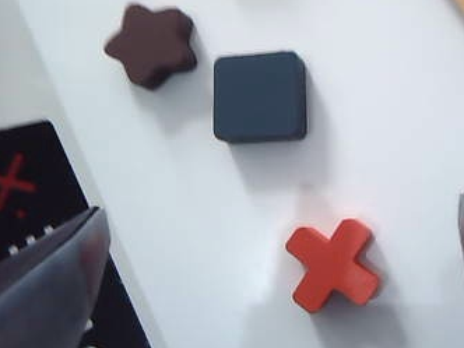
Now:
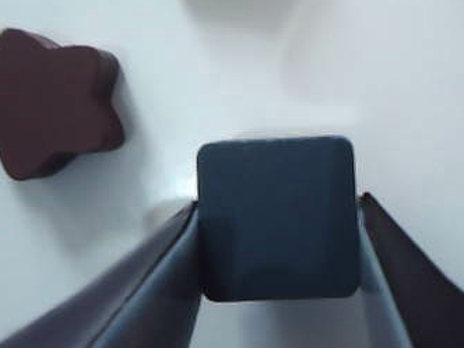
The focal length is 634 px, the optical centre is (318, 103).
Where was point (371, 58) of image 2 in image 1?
[340, 0]
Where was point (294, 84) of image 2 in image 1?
[296, 22]
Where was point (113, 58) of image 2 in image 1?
[190, 18]
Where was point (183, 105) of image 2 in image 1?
[231, 43]
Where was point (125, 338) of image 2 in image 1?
on the gripper
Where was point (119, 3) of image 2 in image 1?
out of view
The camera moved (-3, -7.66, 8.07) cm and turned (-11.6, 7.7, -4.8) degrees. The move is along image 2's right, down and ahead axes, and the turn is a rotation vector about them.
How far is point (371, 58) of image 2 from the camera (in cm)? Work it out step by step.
Same point in image 1: (340, 0)
Lens distortion: small
Without the rotation = (340, 0) rotated by (11.6, -7.7, 4.8) degrees = (268, -140)
Parallax in y = -140 - 58 = -198 px
Pixels from centre = -140 - 103 = -243 px
Depth = (focal length * move down - pixels from centre * move ahead) / parallax = (634 * (-7.66) - (-243) * 8.07) / (-198) = (-4856.44 - (-1961.01)) / (-198) = -2895.43 / (-198) = 14.6 cm
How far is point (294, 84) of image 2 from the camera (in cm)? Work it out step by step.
Same point in image 1: (296, 22)
Lens distortion: small
Without the rotation = (296, 22) rotated by (11.6, -7.7, 4.8) degrees = (219, -121)
Parallax in y = -121 - 84 = -205 px
Pixels from centre = -121 - 103 = -224 px
Depth = (focal length * move down - pixels from centre * move ahead) / parallax = (634 * (-7.66) - (-224) * 8.07) / (-205) = (-4856.44 - (-1807.68)) / (-205) = -3048.76 / (-205) = 14.9 cm
